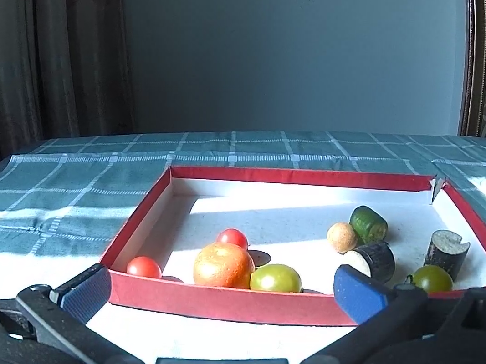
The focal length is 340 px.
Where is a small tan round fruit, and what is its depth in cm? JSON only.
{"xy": [342, 236], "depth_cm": 27.5}
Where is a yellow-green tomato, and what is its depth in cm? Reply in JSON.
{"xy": [275, 278], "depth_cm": 21.0}
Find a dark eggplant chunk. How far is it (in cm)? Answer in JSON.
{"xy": [372, 259], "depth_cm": 22.0}
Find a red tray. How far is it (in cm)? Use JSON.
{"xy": [223, 305], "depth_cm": 20.7}
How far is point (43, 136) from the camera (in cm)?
92.0
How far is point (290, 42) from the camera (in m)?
1.050
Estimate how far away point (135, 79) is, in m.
1.264
